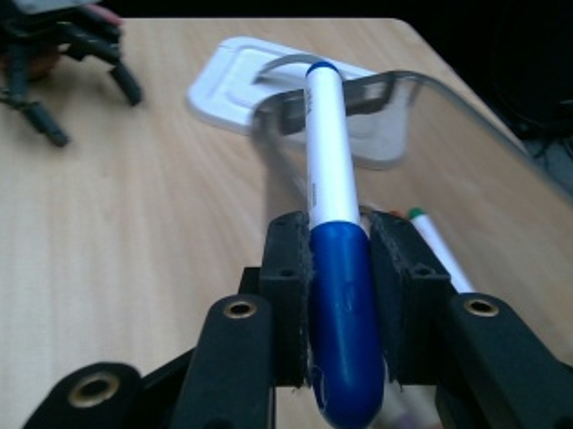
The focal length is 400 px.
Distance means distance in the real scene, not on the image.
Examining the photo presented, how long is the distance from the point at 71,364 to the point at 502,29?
68.05 inches

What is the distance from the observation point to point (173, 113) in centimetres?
41.6

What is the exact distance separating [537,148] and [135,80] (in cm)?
174.4

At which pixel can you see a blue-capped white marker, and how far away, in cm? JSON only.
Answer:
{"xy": [333, 235], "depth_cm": 10.1}

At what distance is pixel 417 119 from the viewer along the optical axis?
31.0 centimetres

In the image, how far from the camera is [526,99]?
152.3 centimetres

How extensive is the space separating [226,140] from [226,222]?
0.103 meters

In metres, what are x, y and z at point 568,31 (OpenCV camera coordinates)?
(0.994, -0.645, 1.341)

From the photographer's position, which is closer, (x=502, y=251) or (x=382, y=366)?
(x=382, y=366)

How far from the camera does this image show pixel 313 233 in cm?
10.8

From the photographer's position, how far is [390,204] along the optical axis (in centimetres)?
38.0

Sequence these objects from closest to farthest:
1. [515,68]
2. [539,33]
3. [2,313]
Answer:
[2,313] < [539,33] < [515,68]

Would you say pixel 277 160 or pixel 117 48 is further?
pixel 117 48

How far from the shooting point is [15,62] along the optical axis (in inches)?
13.22

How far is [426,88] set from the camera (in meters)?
0.292

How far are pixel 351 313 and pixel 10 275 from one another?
0.288 m

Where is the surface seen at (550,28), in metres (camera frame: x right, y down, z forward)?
(0.944, -0.667, 1.363)

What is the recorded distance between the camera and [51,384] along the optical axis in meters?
0.247
